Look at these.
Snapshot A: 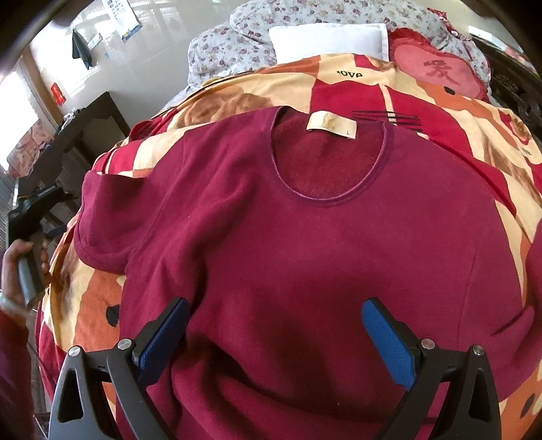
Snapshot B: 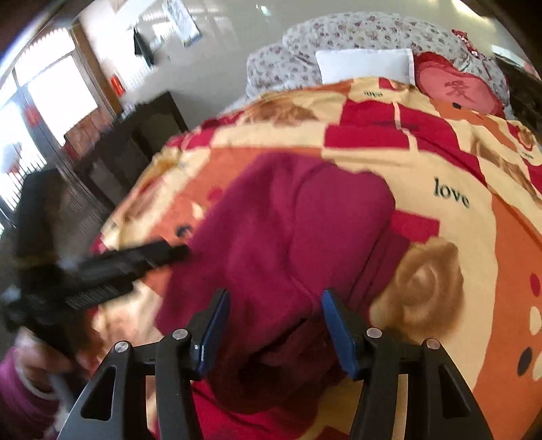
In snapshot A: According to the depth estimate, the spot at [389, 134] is one hundred thirty-nine millimetres from the camera.
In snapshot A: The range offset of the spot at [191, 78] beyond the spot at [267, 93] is three hundred ninety-five millimetres.
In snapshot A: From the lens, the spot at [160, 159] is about two hundred twenty-nine millimetres away.
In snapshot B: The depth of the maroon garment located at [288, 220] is one hundred eighty-seven millimetres.
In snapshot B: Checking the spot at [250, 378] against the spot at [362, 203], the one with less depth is the spot at [250, 378].
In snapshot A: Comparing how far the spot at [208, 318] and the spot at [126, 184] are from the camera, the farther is the spot at [126, 184].
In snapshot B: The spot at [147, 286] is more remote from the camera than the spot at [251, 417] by one hundred thirty-eight millimetres.
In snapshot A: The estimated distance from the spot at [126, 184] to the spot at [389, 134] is two hundred ninety-seven millimetres.
